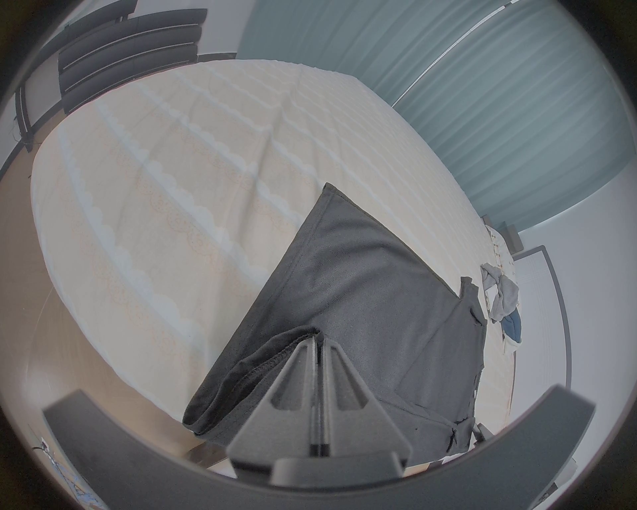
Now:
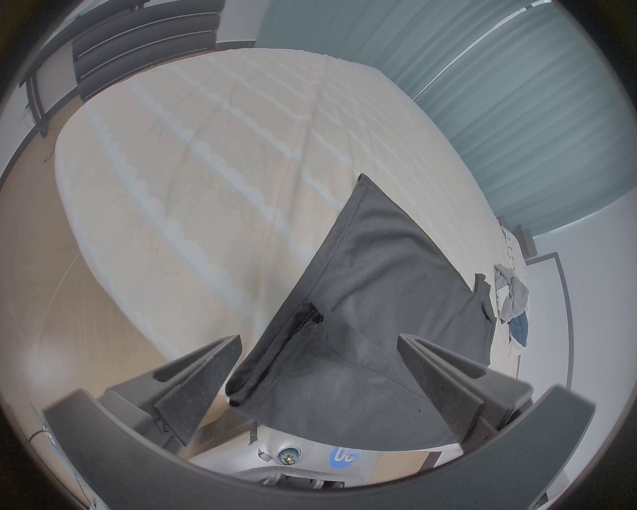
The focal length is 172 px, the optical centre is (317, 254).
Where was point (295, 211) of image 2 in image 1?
[248, 230]
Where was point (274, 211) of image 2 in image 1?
[224, 231]
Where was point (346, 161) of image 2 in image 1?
[310, 171]
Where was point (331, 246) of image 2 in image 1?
[289, 266]
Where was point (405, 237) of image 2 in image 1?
[378, 248]
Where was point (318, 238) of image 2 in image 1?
[273, 258]
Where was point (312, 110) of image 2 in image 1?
[275, 119]
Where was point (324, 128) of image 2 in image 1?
[288, 137]
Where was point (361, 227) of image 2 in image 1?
[325, 242]
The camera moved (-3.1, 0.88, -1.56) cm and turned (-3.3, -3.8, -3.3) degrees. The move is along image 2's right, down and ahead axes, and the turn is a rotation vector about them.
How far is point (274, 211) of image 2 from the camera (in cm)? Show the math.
In image 1: (224, 231)
Lens distortion: too large to triangulate
Depth ~ 16.3 cm
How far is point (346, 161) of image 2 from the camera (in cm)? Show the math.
In image 1: (310, 171)
Lens distortion: too large to triangulate
Depth ~ 23.3 cm
